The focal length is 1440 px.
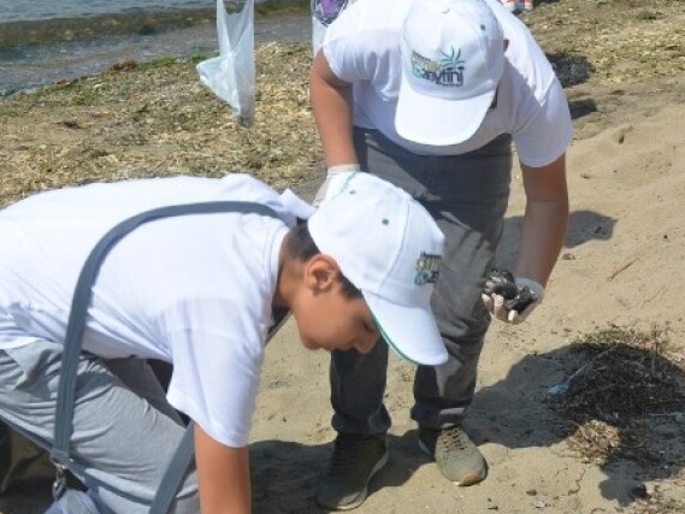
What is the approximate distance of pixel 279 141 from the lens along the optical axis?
26.4 ft

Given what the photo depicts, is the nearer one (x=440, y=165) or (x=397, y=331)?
(x=397, y=331)

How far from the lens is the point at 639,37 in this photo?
9648 millimetres

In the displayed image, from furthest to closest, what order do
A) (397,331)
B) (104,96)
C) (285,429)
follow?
(104,96)
(285,429)
(397,331)

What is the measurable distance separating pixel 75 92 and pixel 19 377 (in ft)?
21.6

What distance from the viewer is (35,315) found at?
3.18 m

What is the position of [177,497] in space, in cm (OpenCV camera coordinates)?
(-36, 53, 320)

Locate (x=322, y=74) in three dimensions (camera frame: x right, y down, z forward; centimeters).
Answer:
(-6, -52, 406)

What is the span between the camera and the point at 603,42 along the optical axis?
379 inches

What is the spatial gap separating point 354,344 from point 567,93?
5.92 m

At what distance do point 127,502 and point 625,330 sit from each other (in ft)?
8.30

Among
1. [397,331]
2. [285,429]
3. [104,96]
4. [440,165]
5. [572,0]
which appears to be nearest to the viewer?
[397,331]

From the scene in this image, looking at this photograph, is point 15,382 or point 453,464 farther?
point 453,464

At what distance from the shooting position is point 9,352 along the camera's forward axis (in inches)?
126

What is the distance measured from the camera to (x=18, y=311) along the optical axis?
3.19 m

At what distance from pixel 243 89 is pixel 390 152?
1.48m

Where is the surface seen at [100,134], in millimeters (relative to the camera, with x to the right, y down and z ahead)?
(-1378, -700, 8182)

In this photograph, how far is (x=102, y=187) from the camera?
3275mm

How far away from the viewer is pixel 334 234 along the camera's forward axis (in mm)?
2843

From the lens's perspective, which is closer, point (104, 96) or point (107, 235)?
point (107, 235)

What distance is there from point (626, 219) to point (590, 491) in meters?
2.14

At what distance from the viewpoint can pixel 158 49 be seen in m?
11.4

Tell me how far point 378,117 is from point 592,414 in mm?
1351
